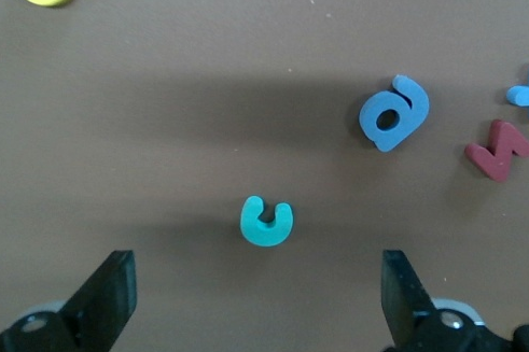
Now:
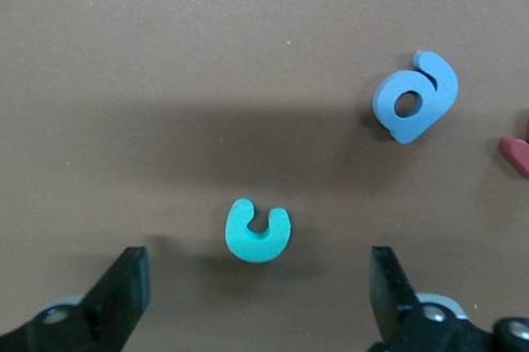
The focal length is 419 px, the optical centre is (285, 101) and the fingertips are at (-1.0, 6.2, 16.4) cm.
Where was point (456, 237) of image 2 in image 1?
[429, 225]
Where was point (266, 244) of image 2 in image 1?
[274, 232]
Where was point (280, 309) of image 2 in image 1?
[285, 282]
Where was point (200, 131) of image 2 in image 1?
[218, 143]
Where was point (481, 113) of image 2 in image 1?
[449, 124]
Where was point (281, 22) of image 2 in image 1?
[283, 53]
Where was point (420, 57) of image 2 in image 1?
[398, 81]
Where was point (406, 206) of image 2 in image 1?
[388, 200]
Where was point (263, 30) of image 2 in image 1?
[268, 60]
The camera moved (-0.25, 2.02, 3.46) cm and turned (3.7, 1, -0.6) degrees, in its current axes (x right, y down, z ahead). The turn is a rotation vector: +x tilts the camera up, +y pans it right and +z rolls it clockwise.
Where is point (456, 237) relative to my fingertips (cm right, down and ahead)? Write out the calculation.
In image 1: (429, 225)
Lens distortion: small
Without the rotation = (429, 225) rotated by (-3.7, -1, 0.6) degrees = (422, 256)
Shift in x = 422 − 456 = -34 px
Pixels from centre = 422 − 285 = 137 px
Depth = (focal length × move right − pixels from centre × move ahead) / shift = (419 × (-0.25) − 137 × 3.46) / (-34) = (-104.75 − 474.02) / (-34) = -578.77 / (-34) = 17.0 cm
Right of the camera = (x − centre x) × depth / focal length = (456 − 285) × 17.0 / 419 = 6.9 cm
Down from the camera = (y − centre y) × depth / focal length = (237 − 101) × 17.0 / 419 = 5.5 cm
From the fingertips = (right, down, depth) − fingertips = (6.9, 5.5, 17.0) − (-1.0, 6.2, 16.4) = (7.9, -0.7, 0.6) cm
Between the fingers? no
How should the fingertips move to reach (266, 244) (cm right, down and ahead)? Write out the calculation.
In image 1: (274, 232)
Lens distortion: small
Without the rotation = (274, 232) rotated by (-3.7, -1, 0.6) degrees = (265, 262)
Shift in y = 262 − 244 = 18 px
Pixels from centre = 262 − 101 = 161 px
Depth = (focal length × move down − pixels from centre × move ahead) / shift = (419 × 2.02 − 161 × 3.46) / 18 = (846.38 − 557.06) / 18 = 289.32 / 18 = 16.1 cm
Right of the camera = (x − centre x) × depth / focal length = (266 − 285) × 16.1 / 419 = -0.7 cm
Down from the camera = (y − centre y) × depth / focal length = (244 − 101) × 16.1 / 419 = 5.5 cm
From the fingertips = (right, down, depth) − fingertips = (-0.7, 5.5, 16.1) − (-1.0, 6.2, 16.4) = (0.3, -0.7, -0.3) cm
Between the fingers? yes
